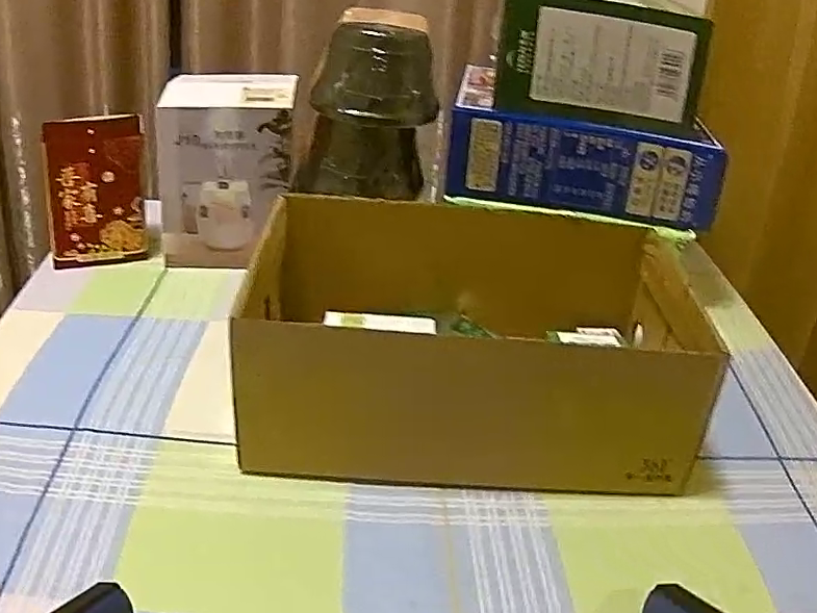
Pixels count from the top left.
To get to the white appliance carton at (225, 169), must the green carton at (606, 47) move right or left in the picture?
left
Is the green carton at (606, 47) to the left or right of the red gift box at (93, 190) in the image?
right
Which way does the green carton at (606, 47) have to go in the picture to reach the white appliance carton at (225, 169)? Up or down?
down
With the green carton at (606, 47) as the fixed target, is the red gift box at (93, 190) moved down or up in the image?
up
